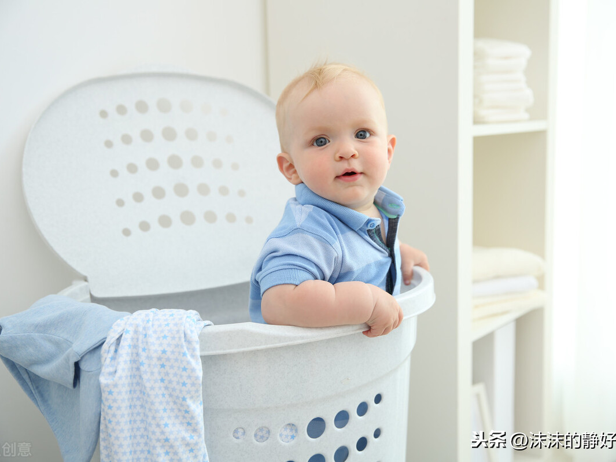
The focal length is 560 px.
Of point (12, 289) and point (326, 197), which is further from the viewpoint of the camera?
point (12, 289)

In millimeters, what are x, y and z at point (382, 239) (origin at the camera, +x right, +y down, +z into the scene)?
(106, 12, 791)

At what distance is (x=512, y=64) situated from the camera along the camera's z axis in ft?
3.55

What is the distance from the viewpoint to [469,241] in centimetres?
96

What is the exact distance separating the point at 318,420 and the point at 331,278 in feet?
0.55

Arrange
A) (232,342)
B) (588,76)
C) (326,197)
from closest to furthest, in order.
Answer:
1. (232,342)
2. (326,197)
3. (588,76)

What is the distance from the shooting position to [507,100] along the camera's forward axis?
3.55ft

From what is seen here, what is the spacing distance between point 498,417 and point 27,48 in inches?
45.1

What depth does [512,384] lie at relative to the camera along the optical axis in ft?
4.02

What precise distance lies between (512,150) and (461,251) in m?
0.39

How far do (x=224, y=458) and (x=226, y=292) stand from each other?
1.39ft

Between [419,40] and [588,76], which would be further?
[588,76]

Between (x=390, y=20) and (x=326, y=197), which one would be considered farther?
(x=390, y=20)

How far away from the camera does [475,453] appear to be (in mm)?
1109

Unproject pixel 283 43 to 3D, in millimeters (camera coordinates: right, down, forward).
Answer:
(-52, -394, 1173)

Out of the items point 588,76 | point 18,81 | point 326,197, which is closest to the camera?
point 326,197

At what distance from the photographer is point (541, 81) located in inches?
45.7

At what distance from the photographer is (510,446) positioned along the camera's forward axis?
1217mm

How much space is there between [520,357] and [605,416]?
0.21m

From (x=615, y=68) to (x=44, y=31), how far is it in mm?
1085

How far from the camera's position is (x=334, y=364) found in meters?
0.60

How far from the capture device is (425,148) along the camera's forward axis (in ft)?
3.14

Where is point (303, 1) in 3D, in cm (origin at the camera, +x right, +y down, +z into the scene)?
(-1, -46, 112)
